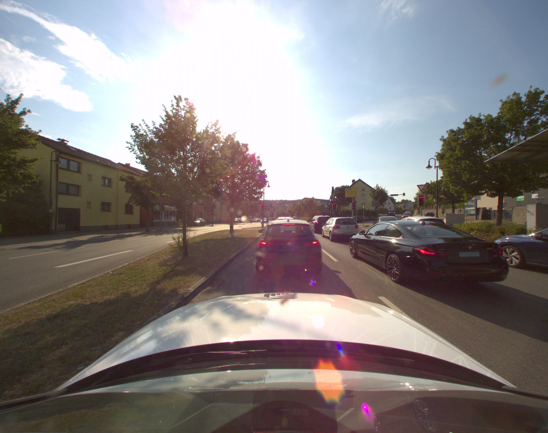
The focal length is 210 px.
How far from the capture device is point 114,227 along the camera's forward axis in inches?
942

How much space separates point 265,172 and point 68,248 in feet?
42.9

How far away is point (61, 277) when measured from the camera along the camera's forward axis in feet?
17.3

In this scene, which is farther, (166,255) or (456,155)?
(456,155)

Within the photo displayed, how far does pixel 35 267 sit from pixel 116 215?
21111 mm

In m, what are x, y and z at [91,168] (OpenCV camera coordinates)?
(-18.94, -4.67, 20.85)

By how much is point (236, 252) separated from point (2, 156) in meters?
14.1

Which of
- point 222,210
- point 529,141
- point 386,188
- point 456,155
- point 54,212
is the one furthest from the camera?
point 222,210

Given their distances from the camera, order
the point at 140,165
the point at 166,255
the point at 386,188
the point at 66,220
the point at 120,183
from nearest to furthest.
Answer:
the point at 140,165
the point at 166,255
the point at 66,220
the point at 120,183
the point at 386,188

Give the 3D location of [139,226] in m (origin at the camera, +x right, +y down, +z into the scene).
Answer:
(-20.95, 1.73, 31.10)

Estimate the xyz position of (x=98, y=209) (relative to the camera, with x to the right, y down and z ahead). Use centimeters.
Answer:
(-1902, -61, 2175)

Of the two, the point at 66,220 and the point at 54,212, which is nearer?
the point at 54,212

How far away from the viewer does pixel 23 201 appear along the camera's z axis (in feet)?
52.7

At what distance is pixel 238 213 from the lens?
261 feet

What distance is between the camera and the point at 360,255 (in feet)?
23.6

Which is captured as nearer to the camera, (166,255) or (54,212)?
(166,255)

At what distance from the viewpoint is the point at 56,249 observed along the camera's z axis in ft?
34.2

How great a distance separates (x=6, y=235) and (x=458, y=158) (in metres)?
31.1

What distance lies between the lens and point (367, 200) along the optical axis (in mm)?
67612

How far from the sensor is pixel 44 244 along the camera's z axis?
12.6 metres

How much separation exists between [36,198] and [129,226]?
9.99m

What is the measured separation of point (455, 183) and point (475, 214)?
110 ft

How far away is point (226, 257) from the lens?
702 cm
